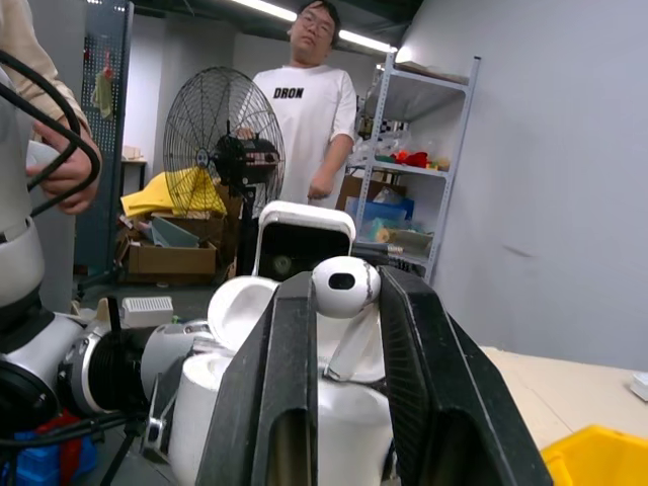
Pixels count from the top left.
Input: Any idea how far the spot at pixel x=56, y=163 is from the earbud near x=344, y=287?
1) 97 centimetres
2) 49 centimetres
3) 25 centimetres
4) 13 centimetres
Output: 3) 25 centimetres
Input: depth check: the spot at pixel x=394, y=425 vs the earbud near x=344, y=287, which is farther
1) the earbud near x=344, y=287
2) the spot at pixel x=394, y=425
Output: 1) the earbud near x=344, y=287
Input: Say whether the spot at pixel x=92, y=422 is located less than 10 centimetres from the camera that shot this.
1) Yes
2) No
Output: 2) No
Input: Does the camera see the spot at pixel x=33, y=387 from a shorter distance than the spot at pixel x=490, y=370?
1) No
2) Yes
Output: 1) No
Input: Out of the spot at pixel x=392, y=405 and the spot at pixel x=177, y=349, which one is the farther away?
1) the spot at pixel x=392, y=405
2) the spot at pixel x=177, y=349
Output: 2) the spot at pixel x=177, y=349
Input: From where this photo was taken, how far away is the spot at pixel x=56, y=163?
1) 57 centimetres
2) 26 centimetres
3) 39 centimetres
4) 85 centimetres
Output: 2) 26 centimetres
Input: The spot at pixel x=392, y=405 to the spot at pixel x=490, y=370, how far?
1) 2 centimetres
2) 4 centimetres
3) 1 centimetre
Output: 1) 2 centimetres
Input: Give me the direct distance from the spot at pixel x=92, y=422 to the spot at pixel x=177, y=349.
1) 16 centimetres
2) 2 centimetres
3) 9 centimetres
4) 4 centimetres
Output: 3) 9 centimetres
